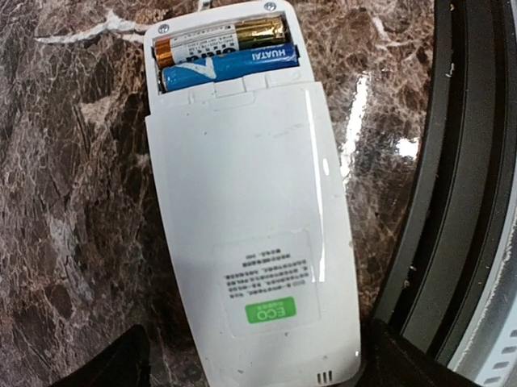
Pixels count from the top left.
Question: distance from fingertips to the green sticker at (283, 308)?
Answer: 2.6 centimeters

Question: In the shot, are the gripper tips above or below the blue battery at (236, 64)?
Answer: below

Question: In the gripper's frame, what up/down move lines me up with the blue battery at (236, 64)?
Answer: 9.1 centimeters up

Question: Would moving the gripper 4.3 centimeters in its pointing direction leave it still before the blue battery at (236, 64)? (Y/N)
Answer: N

